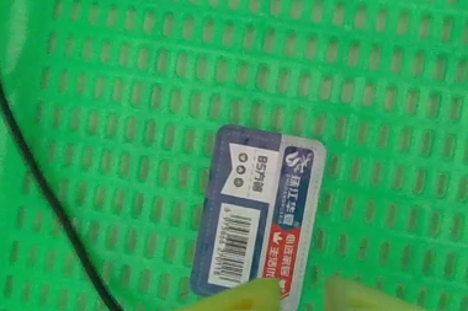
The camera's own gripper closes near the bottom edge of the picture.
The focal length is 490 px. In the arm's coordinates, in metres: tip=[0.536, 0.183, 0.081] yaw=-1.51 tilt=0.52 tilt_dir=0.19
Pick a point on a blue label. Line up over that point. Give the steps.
Blue label: pixel (262, 216)
Spot straight below the gripper: (314, 246)
Gap right in the picture ≈ -0.015 m
Gap up in the picture ≈ 0.009 m
Picture right, in the arm's axes = (cos(yaw), sin(yaw)) = (cos(-1.51), sin(-1.51)) = (0.061, -0.998)
Picture up, in the arm's axes = (-sin(yaw), cos(yaw)) = (0.998, 0.061)
Move = gap right × picture right + gap up × picture up = -0.015 × (0.061, -0.998) + 0.009 × (0.998, 0.061) = (0.008, 0.016) m
Target = tip + move = (0.536, 0.183) + (0.008, 0.016) = (0.544, 0.199) m
Distance to move = √(0.008² + 0.016²) = 0.018 m
Lined up before the move (within 0.02 m)? 0.018 < 0.02, so yes
